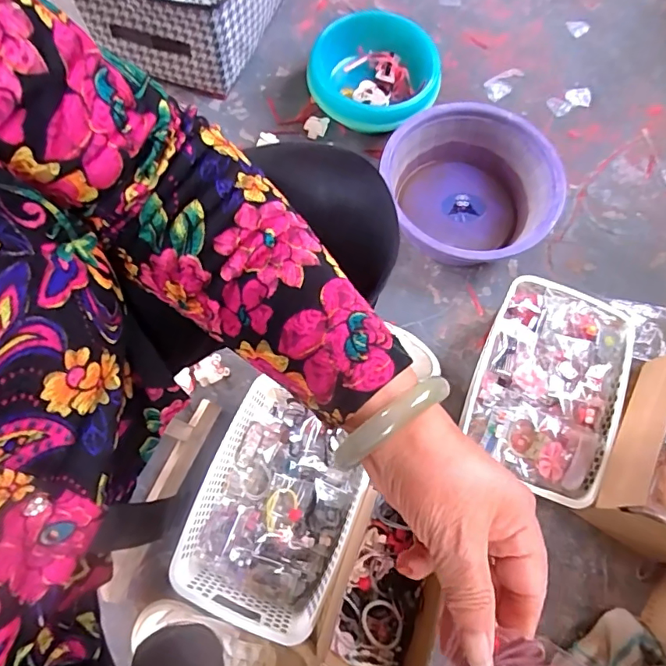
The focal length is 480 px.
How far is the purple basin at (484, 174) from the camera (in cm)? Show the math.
Opposite edges: (384, 180), (567, 180)
Actual size ~ 30.7 cm
Size in pixels = 567 - 384 = 183 px
Distance from the camera = focal length * actual size / size in pixels = 480 * 30.7 / 183 = 80.5 cm
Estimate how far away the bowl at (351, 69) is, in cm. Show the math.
Opposite edges: (305, 71), (441, 71)
Actual size ~ 24.7 cm
Size in pixels = 441 - 305 = 136 px
Distance from the camera = focal length * actual size / size in pixels = 480 * 24.7 / 136 = 87.2 cm
